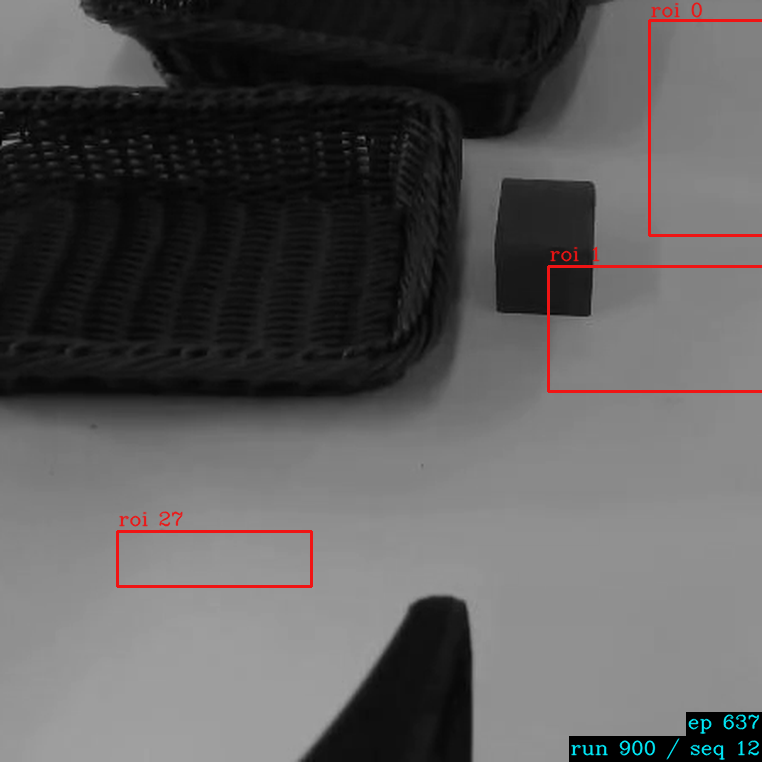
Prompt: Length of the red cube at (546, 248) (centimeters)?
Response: Approximately 6.6 centimetres

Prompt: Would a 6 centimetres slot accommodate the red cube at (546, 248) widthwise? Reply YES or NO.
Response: YES

